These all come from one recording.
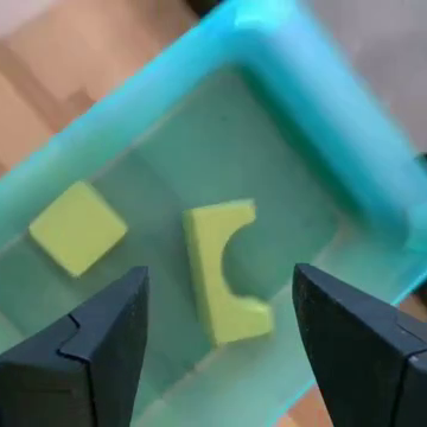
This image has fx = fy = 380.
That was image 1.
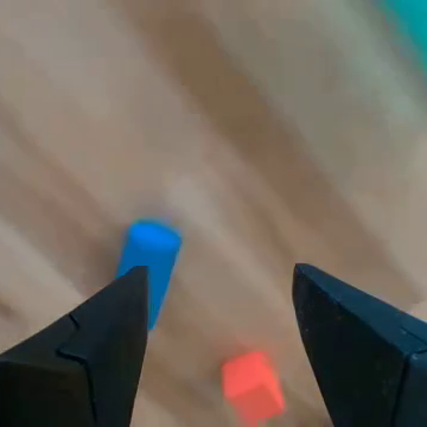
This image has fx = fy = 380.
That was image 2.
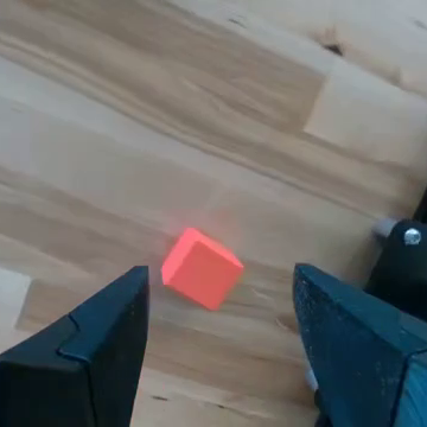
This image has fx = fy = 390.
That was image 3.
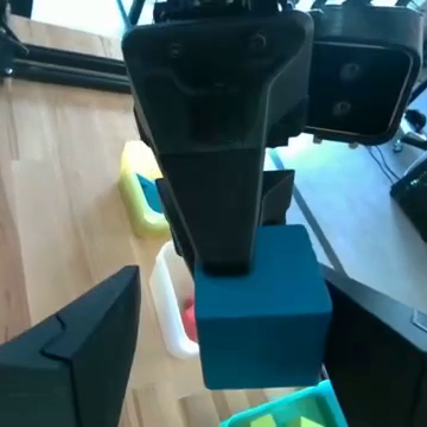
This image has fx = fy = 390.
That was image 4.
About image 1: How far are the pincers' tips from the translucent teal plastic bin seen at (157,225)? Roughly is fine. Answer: About 10 centimetres from the translucent teal plastic bin seen at (157,225).
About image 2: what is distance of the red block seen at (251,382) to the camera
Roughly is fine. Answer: Estimated at 24 centimetres.
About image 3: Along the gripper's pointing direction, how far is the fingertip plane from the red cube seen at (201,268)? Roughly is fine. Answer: 7 centimetres or so.
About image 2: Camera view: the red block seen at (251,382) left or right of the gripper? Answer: Should be right.
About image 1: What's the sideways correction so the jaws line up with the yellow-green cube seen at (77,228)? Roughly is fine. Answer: I'd say 6 centimetres left.
